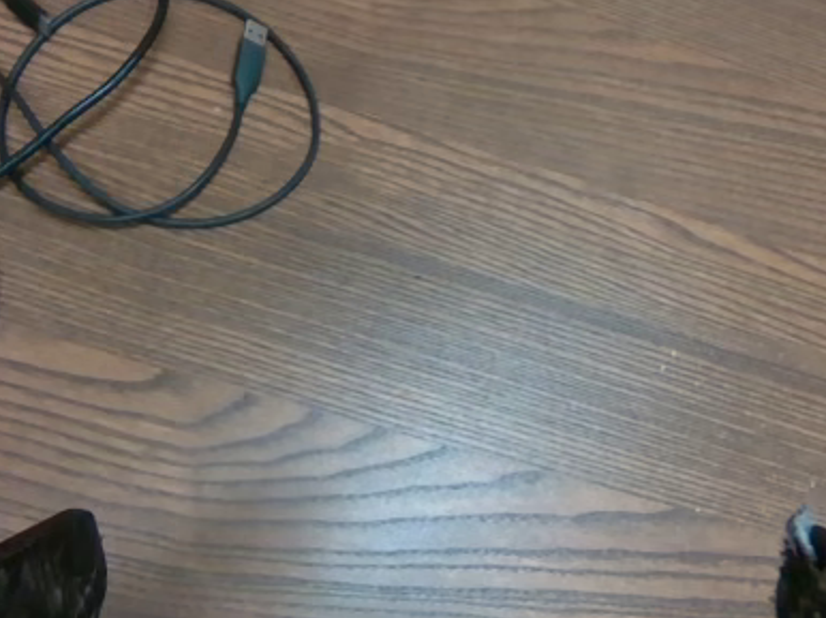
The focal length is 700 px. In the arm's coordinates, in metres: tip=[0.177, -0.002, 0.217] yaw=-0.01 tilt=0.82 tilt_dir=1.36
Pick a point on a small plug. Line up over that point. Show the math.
Small plug: at (251, 52)
Spot straight below the gripper: (337, 556)
Error right in the picture ≈ -0.063 m
Error up in the picture ≈ 0.254 m
Picture right, in the arm's axes = (cos(yaw), sin(yaw)) = (cos(-0.01), sin(-0.01)) = (1.000, -0.010)
Picture up, in the arm's axes = (-sin(yaw), cos(yaw)) = (0.010, 1.000)
Move = error right × picture right + error up × picture up = -0.063 × (1.000, -0.010) + 0.254 × (0.010, 1.000) = (-0.060, 0.255) m
New position = tip + move = (0.177, -0.002) + (-0.060, 0.255) = (0.117, 0.253) m
Length of the move = √((-0.060)² + 0.255²) = 0.262 m
Lined up before moving (within 0.02 m)? 0.262 ≥ 0.02, so no
